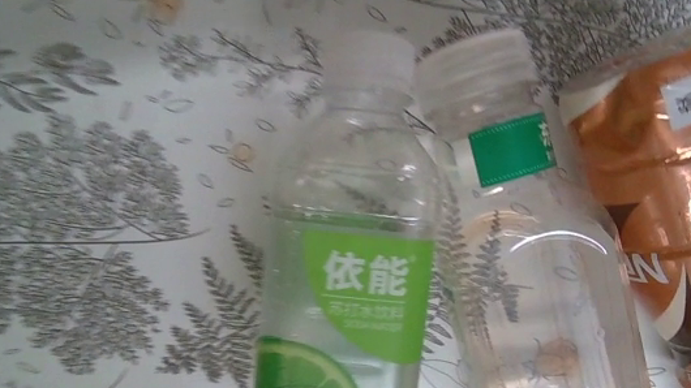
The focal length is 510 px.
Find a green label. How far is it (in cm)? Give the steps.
Position in the image: (515, 149)
Opposite edges: (475, 160), (549, 139)
Apparent size = sqrt((549 - 475)^2 + (160 - 139)^2) = 77 px
Actual size: about 2.6 cm
Distance from the camera = focal length * actual size / apparent size = 510 * 2.6 / 77 = 17.2 cm
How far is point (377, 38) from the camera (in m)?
0.170
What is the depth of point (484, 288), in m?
0.219
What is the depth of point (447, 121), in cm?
16.7
